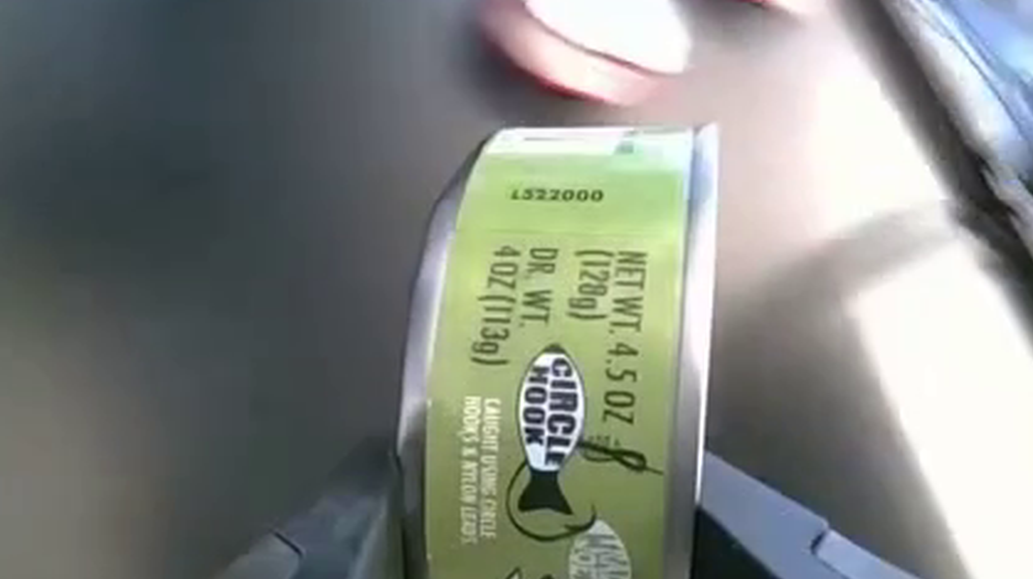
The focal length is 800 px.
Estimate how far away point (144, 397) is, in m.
0.243
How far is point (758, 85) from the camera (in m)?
0.470
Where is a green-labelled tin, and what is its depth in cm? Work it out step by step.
Location: (558, 338)
Opposite edges: (405, 393), (702, 419)
Span in the image = √((702 - 405)² + (419 - 393)²) = 298 px
Real span ≈ 3.1 cm
Depth = focal length · real span / span in the image = 800 · 3.1 / 298 = 8.3 cm
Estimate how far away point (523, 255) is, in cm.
8.7
